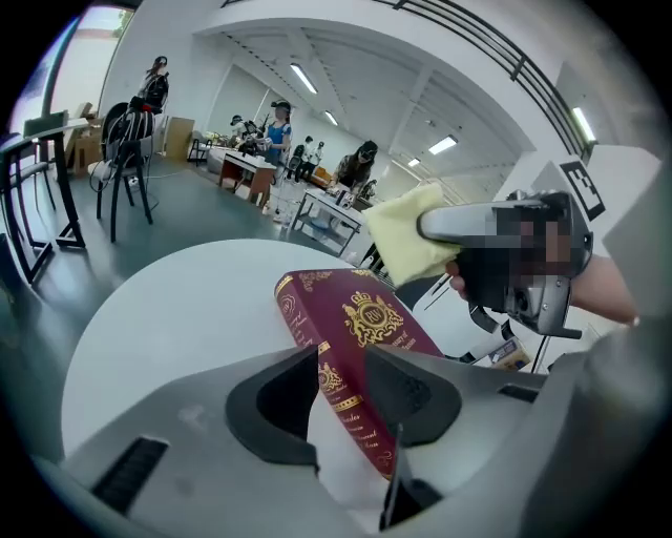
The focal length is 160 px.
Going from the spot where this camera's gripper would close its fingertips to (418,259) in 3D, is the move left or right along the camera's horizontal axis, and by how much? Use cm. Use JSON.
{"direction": "right", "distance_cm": 6.4}

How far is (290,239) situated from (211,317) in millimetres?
1576

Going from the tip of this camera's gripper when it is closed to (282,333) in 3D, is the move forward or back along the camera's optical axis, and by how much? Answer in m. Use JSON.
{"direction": "forward", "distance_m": 0.052}

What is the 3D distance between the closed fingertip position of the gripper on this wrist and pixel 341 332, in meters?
0.034

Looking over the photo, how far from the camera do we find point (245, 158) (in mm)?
1546

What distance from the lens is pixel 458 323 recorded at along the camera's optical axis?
0.862m

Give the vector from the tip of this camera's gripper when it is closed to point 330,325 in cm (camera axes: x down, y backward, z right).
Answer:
(0.0, -3.3, -1.7)

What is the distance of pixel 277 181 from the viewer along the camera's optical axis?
2525 mm

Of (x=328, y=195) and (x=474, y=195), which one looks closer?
(x=328, y=195)

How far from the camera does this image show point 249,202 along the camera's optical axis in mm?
1786

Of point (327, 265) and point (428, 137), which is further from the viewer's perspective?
point (428, 137)

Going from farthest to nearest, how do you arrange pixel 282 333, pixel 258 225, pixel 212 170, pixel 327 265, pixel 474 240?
pixel 212 170 → pixel 258 225 → pixel 327 265 → pixel 282 333 → pixel 474 240

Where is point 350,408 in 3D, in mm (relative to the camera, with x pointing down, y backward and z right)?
(111, -101, 9)

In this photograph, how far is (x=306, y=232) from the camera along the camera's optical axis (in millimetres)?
2196

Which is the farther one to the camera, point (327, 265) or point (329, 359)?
point (327, 265)

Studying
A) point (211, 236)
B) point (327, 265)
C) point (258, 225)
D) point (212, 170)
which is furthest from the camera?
point (212, 170)

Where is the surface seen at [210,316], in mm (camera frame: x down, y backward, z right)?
(49, -131, -130)

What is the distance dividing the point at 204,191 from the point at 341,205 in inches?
65.82

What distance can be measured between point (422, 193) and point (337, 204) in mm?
1615

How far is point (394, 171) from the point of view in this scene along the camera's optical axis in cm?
508.6

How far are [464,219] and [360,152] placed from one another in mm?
1867

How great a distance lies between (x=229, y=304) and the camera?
153mm

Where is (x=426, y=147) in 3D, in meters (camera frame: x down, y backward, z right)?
(-3.110, -3.204, 2.253)

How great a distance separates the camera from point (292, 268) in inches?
9.91

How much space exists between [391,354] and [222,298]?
0.574 ft

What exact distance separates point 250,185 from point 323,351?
2.336 m

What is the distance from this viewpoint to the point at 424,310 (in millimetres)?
1039
